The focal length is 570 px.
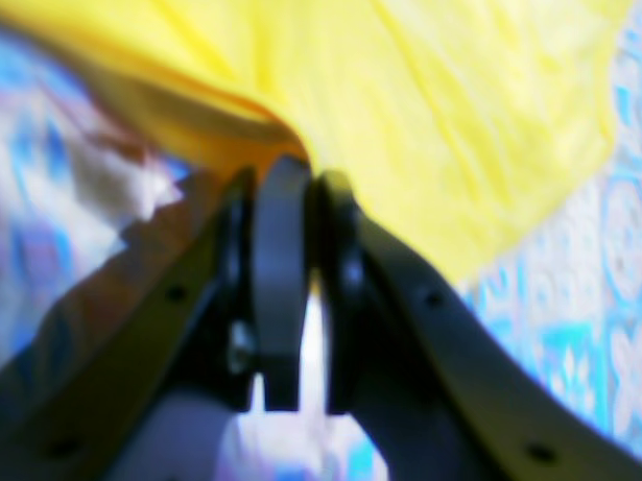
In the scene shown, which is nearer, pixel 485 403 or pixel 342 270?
pixel 485 403

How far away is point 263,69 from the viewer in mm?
158

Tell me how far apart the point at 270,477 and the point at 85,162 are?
0.106 metres

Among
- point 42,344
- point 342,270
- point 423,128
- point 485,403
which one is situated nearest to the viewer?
point 485,403

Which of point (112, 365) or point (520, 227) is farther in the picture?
point (520, 227)

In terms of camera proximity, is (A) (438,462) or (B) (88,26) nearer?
(A) (438,462)

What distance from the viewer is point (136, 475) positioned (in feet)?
0.195

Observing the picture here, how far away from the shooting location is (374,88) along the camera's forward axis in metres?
0.186

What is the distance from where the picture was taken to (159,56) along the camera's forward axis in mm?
144

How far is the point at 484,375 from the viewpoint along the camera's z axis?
0.225 ft

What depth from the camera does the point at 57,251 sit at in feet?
0.427

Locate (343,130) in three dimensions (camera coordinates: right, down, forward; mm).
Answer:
(7, -34, 178)

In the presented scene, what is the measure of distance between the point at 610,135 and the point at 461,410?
34.3 cm

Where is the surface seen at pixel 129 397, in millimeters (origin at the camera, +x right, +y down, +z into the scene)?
(-21, 17, 63)

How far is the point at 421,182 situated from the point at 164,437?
0.148 meters

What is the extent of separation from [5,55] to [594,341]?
0.332 metres

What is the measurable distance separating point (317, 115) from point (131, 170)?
5.8cm

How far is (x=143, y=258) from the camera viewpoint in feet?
0.466

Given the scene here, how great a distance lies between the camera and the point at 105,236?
138 mm

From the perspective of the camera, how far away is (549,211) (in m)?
0.301

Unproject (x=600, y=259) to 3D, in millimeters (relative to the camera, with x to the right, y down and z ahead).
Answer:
(169, 11, 352)

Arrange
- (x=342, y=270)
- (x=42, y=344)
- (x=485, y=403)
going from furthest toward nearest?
(x=42, y=344) → (x=342, y=270) → (x=485, y=403)

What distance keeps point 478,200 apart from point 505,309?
64 mm
